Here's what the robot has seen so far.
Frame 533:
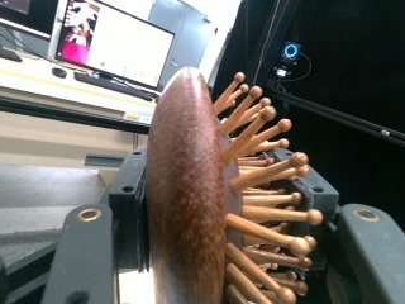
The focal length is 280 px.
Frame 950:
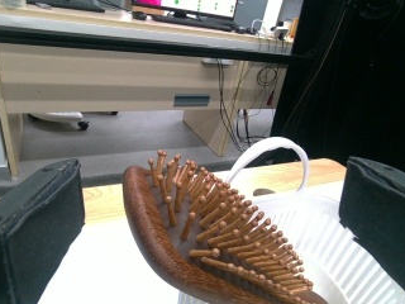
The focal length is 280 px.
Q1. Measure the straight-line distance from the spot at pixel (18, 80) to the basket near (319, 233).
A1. 125 centimeters

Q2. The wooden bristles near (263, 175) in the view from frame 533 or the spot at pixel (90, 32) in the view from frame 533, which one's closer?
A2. The wooden bristles near (263, 175) in the view from frame 533

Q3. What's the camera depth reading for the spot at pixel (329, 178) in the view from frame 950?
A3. 52 centimeters

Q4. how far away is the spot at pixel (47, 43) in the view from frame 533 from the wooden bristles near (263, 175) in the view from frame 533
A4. 179 centimeters

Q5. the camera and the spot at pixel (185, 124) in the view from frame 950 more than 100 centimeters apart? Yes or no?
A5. Yes

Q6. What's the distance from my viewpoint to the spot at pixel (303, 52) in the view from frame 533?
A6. 135 centimeters

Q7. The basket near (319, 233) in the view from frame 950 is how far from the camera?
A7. 27 centimeters

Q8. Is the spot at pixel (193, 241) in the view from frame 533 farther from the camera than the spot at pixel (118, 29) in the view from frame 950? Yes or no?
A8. No

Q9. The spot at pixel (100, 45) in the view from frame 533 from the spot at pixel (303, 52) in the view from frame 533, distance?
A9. 106 centimeters

